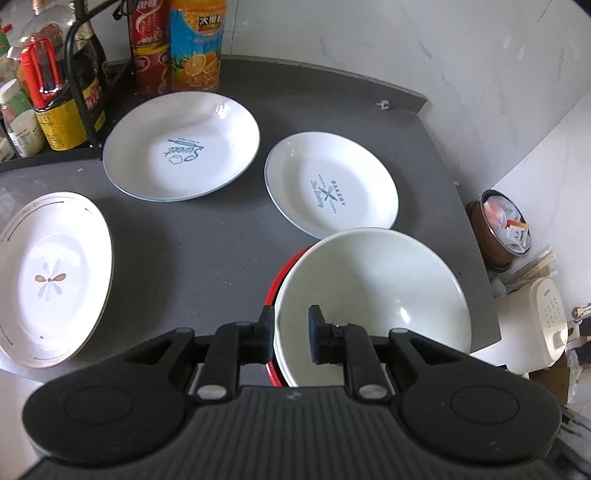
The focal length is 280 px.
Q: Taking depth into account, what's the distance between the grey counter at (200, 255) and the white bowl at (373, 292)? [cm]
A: ~17.9 cm
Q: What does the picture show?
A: A black gripper is over a grey corner counter holding white dishes, with bottles and cans at the back left.
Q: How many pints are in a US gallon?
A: There are 8 pints in a US gallon.
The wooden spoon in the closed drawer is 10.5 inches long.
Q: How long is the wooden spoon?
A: 10.5 inches.
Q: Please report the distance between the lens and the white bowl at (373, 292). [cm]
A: ~23.1 cm
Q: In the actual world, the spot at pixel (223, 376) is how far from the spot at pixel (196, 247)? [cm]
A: ~23.6 cm
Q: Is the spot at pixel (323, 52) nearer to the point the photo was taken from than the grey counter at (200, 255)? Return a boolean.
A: False
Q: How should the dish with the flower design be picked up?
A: Grip it gently by the rim and keep it level, since it may be breakable.
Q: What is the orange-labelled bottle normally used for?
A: Holding a drink.
